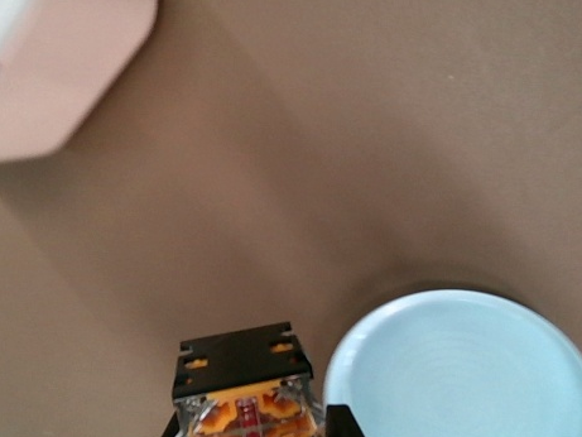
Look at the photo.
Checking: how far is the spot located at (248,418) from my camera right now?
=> 10.9 cm
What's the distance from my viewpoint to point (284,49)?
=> 34.6 cm
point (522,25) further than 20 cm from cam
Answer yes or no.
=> Yes
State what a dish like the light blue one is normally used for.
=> Holding or serving food
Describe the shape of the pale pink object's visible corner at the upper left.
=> The corner is rounded off with straight edges on either side.
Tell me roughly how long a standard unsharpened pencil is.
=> A standard unsharpened pencil is about 19 centimetres long.
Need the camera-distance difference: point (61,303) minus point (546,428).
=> 12.8 cm
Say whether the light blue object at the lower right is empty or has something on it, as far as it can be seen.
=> Empty
